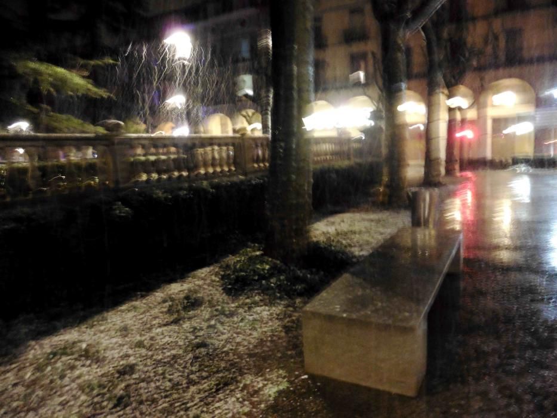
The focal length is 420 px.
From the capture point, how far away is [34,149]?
5266 mm

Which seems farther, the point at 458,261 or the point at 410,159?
the point at 410,159

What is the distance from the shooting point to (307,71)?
5.86m

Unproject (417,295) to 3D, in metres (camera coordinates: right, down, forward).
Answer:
(1.06, 0.66, 3.21)

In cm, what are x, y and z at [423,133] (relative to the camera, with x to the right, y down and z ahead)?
(1106, -576, 3203)

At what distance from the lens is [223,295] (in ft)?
16.7

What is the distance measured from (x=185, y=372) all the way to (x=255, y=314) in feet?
4.08

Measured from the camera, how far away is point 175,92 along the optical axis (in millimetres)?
24188

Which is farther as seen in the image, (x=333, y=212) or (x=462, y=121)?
(x=462, y=121)

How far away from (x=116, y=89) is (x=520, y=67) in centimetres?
2381

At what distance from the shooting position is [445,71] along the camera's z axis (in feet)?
54.1

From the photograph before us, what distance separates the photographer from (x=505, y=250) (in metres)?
6.47

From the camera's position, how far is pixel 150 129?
27.7m

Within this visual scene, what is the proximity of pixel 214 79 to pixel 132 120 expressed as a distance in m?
11.5

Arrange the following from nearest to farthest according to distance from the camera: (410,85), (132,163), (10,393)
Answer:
1. (10,393)
2. (132,163)
3. (410,85)

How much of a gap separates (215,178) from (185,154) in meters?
0.68

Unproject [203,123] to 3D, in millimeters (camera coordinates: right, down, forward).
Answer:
(-5203, -5926, 29062)

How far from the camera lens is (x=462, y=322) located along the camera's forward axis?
3.98 meters

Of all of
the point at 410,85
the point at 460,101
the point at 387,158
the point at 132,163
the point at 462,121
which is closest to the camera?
the point at 132,163

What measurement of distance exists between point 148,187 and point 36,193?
151cm

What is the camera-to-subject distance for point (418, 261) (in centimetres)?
420

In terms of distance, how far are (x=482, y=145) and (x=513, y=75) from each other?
4.61 m

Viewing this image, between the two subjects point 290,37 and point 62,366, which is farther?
point 290,37
